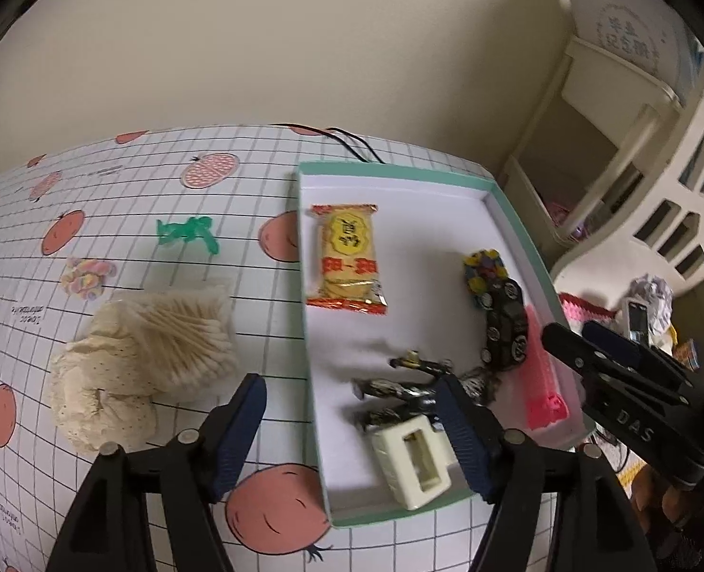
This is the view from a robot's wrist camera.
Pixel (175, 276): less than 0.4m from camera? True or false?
True
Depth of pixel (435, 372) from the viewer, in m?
0.175
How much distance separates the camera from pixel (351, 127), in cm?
43.2
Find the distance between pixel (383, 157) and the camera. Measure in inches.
13.8
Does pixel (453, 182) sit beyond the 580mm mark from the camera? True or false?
False
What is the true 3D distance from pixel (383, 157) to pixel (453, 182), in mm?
97
